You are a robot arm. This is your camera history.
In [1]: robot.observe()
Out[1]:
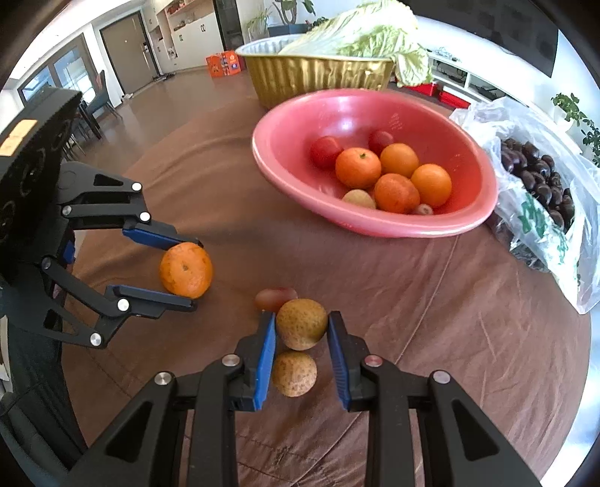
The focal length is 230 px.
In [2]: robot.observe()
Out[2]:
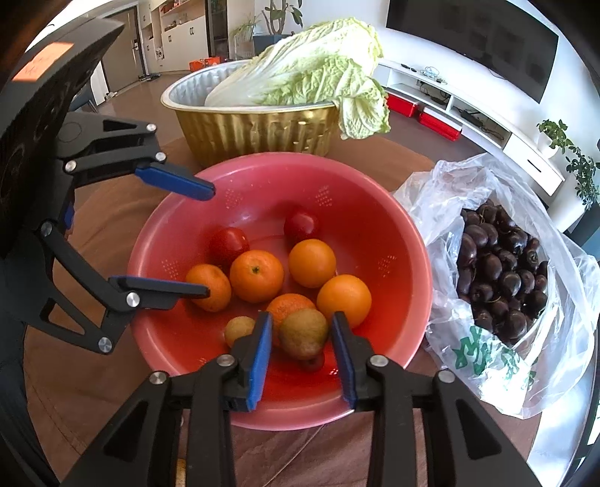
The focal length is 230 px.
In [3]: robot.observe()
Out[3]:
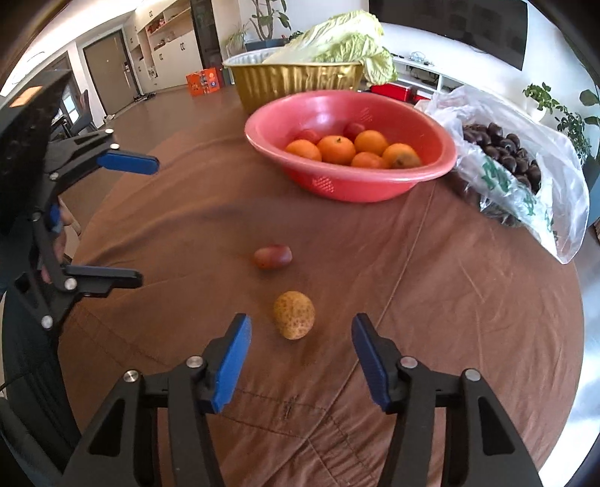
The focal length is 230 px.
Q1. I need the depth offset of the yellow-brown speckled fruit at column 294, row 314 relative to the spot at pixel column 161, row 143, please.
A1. -192 millimeters

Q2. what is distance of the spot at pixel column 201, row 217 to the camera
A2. 194 millimeters

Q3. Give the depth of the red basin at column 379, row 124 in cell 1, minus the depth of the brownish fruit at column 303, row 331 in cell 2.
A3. 96 millimeters

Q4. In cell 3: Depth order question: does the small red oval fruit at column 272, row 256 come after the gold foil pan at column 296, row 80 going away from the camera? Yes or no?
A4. no

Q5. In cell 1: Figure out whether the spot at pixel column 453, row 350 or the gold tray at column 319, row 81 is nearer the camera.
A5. the spot at pixel column 453, row 350

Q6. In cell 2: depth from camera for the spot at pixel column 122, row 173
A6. 102 millimeters

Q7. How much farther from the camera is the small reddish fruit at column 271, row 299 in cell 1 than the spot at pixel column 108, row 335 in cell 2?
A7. 59 millimeters

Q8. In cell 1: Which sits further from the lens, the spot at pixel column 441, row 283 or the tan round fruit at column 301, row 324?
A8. the spot at pixel column 441, row 283

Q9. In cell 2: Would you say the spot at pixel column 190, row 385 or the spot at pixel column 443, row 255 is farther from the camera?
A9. the spot at pixel column 443, row 255

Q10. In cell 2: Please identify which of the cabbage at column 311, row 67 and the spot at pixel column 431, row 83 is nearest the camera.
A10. the cabbage at column 311, row 67

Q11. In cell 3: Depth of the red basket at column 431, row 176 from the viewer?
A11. 127 millimeters

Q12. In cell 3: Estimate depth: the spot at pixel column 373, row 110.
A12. 226 millimeters

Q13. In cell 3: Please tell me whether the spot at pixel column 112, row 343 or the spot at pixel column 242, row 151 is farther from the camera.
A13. the spot at pixel column 242, row 151

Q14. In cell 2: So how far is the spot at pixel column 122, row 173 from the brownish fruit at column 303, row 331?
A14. 142 millimeters

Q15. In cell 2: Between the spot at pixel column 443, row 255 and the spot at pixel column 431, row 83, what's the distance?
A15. 1793 millimeters

